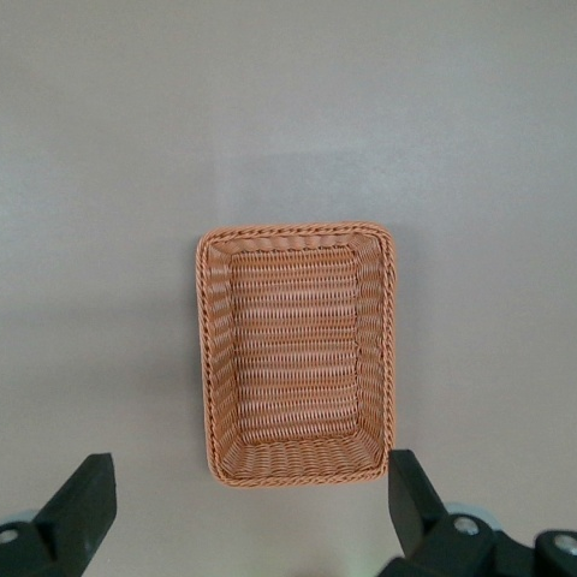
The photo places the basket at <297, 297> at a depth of 636 millimeters.
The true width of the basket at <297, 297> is 241 millimeters.
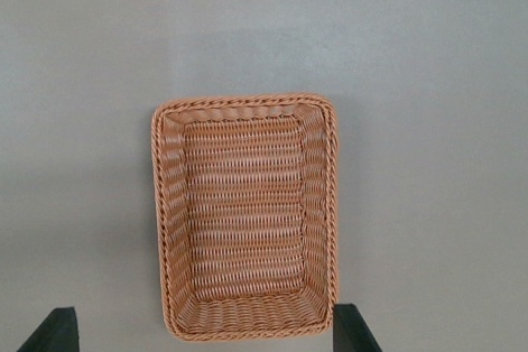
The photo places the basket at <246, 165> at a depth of 637 millimeters.
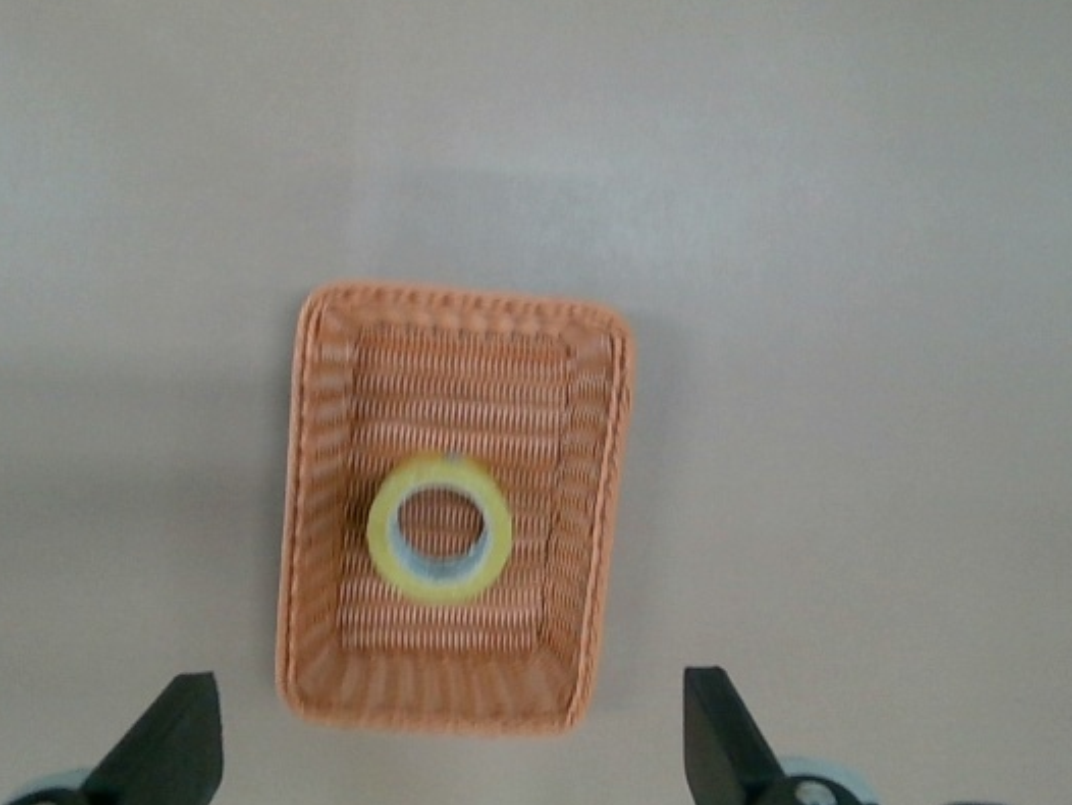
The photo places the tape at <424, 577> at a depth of 604 millimeters.
